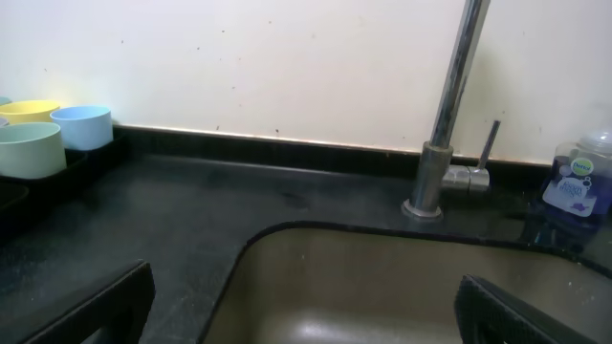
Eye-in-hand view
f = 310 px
[request] Give the distance from the end effector fingertips to the steel faucet seen at (449, 105).
[reply] Approximately 34.7 centimeters
